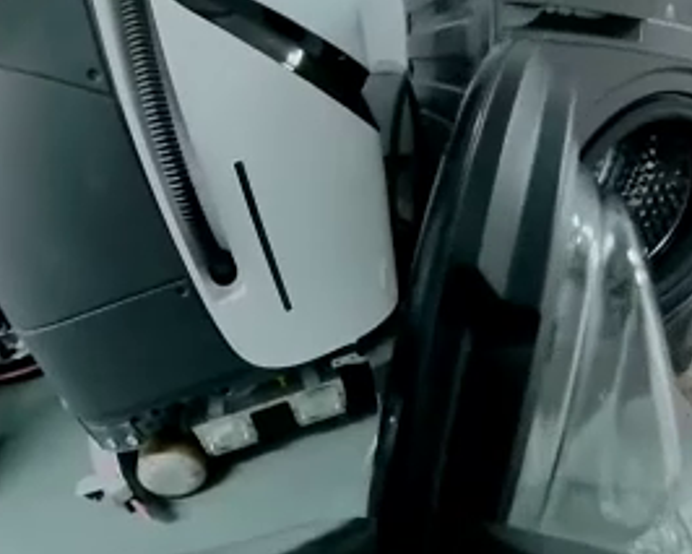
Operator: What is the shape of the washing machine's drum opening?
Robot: The drum opening is round.
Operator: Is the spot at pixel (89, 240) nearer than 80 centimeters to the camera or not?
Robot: Yes
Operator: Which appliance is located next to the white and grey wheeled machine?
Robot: A washing machine with its door open is next to the white and grey wheeled machine.
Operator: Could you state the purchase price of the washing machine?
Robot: The purchase price of the washing machine cannot be determined from the photo.
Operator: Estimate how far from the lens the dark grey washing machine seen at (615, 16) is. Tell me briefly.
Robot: Roughly 36.5 centimeters.
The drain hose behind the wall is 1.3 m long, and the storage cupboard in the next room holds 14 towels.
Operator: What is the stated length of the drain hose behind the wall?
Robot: The stated length of the drain hose is 1.3 m.
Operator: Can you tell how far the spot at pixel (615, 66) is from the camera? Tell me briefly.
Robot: Close to 39.3 centimeters.
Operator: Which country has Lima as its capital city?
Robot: Peru
